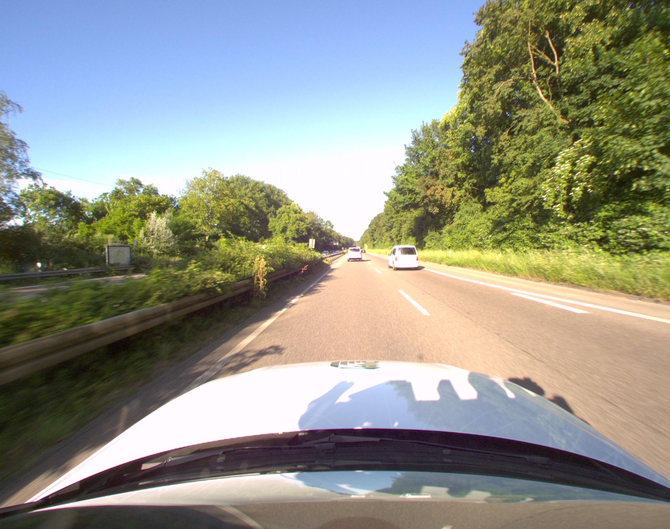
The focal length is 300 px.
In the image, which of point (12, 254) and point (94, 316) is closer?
point (94, 316)

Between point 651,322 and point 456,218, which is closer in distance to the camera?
point 651,322

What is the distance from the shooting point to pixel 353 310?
7.40 meters

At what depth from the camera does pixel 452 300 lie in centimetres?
855

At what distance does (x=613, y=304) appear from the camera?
728 cm

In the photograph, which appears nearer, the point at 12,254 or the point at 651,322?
the point at 651,322

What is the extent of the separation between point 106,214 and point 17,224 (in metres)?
29.3

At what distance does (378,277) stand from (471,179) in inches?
838

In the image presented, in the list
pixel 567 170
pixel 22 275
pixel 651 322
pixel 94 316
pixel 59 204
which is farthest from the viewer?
pixel 59 204

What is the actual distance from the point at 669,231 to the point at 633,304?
5.07m

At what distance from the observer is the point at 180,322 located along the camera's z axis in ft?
17.8

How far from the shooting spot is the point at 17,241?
21.4m

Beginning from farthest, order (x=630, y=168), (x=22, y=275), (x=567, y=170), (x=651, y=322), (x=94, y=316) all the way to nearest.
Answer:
1. (x=22, y=275)
2. (x=567, y=170)
3. (x=630, y=168)
4. (x=651, y=322)
5. (x=94, y=316)

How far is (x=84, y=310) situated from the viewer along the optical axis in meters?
3.55

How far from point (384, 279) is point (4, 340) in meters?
12.9

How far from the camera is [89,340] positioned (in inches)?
136

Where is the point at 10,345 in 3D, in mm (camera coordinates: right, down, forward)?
(-2913, 714, 2903)

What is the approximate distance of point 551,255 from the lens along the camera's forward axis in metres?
14.0

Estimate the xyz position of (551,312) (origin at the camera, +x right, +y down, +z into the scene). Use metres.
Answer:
(4.95, 1.08, 6.58)

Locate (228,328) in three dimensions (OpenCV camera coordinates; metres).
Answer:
(-2.05, 1.22, 6.03)

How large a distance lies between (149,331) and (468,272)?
16.6 m

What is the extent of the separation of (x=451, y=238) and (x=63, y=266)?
3485 cm

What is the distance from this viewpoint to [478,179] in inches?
1181
